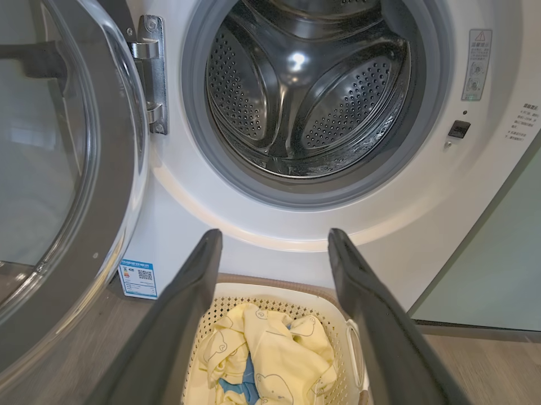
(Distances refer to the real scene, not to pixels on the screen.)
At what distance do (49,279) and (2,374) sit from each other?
9.4 cm

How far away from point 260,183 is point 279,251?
12.7 cm

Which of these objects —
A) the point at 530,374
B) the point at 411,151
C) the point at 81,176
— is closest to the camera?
the point at 81,176

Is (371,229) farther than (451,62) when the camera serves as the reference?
Yes

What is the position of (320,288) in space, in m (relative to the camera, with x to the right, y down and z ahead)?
(0.094, 0.161, 0.515)

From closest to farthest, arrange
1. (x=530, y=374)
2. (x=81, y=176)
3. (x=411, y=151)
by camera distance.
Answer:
(x=81, y=176), (x=411, y=151), (x=530, y=374)

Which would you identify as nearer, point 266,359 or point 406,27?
point 406,27

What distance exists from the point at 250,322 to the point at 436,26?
1.576ft

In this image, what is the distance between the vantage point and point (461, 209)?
0.395 metres

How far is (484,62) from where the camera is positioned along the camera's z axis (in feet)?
0.959

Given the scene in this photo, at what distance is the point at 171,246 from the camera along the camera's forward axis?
18.85 inches

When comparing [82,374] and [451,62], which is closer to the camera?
[451,62]

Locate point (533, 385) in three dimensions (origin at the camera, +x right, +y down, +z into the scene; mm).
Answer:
(574, 401, 562)

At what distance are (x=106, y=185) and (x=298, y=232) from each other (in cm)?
29.3

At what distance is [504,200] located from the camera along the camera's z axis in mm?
384

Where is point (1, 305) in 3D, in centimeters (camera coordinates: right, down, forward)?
(-21.6, 8.3, 21.7)

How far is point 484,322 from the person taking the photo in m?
0.575

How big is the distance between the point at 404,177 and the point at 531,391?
1.954ft

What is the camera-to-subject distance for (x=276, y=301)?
52.5 centimetres

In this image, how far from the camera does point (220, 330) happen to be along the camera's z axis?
1.605 feet

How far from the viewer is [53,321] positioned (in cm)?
20.0

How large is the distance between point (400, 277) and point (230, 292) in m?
0.309

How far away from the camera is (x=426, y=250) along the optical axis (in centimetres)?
44.8
